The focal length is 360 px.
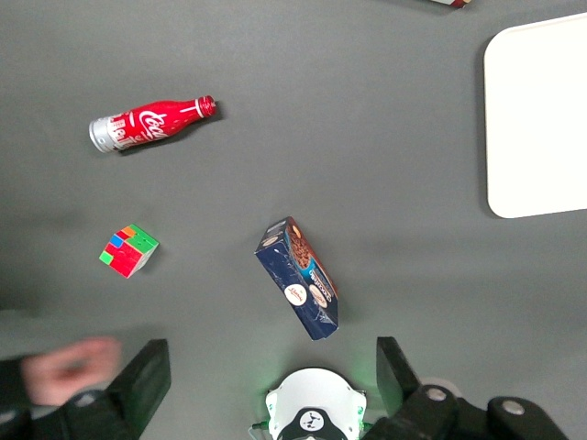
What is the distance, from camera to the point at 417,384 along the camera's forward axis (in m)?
0.11

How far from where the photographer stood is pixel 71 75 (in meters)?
0.52

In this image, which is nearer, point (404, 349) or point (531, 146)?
point (531, 146)

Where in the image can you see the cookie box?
(299, 289)

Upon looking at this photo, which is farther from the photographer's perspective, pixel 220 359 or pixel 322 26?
pixel 220 359

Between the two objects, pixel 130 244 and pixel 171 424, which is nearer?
pixel 130 244

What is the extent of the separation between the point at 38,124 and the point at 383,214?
0.55 metres

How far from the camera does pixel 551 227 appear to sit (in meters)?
0.55

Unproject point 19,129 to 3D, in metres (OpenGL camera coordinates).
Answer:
(-0.428, 0.148, -0.548)

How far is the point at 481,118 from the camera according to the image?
0.50m

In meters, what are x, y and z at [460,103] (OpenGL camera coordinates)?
(0.230, 0.170, -0.494)

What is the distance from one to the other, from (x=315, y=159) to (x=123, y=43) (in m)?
0.32

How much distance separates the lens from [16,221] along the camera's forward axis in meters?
0.59

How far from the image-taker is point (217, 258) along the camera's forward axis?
1.961 feet

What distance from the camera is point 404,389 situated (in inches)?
4.30

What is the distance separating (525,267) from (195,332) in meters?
0.57

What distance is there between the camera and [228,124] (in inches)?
20.71

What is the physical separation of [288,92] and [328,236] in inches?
8.92
